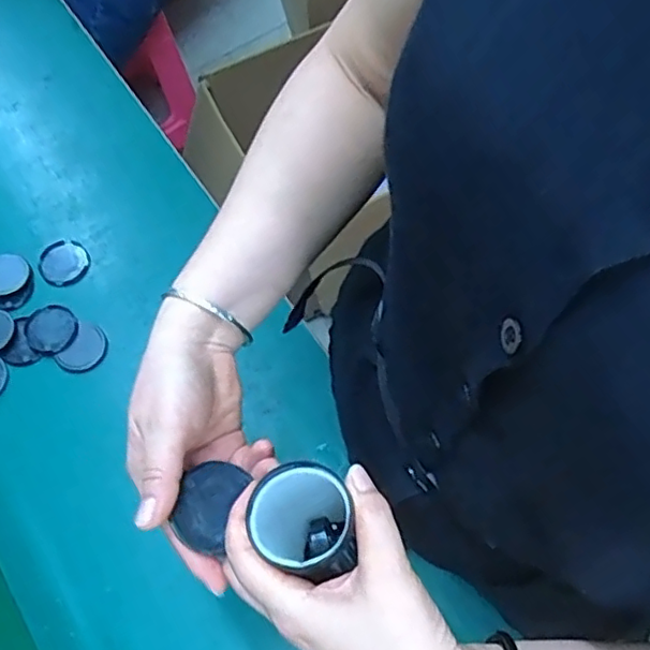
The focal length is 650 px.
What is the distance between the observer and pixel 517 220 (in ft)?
0.708

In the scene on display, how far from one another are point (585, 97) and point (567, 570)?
0.653 feet

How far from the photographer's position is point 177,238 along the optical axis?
685 mm

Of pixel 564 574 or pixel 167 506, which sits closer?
pixel 564 574

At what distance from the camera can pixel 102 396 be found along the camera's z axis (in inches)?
23.64

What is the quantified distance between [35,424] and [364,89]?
1.366 feet

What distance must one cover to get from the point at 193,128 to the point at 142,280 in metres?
0.646

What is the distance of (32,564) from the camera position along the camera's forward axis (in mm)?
529

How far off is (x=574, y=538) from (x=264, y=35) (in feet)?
6.103

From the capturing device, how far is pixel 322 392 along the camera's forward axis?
0.603m

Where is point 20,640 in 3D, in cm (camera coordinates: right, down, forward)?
(-25.3, 26.3, 51.5)

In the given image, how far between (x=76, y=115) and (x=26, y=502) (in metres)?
0.438

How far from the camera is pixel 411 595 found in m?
0.296

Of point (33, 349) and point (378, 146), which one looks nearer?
point (378, 146)

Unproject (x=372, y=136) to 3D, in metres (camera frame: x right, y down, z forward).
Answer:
(0.027, -0.110, 0.395)

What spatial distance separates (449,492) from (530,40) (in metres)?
0.227

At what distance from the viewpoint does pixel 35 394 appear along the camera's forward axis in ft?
1.955

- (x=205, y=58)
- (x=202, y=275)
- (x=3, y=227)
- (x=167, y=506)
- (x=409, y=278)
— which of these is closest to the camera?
(x=409, y=278)

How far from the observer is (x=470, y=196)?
230mm

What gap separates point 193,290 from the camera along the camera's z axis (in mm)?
376

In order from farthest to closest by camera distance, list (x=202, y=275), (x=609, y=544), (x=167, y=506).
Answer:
1. (x=202, y=275)
2. (x=167, y=506)
3. (x=609, y=544)

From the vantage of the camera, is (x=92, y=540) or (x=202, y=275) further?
(x=92, y=540)

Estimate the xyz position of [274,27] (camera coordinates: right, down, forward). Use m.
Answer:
(-0.146, -0.827, 1.881)
